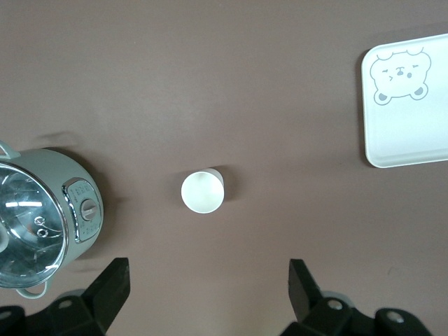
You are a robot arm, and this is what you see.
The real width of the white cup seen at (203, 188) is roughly 7.5 centimetres.
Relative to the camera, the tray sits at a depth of 48.4 centimetres.
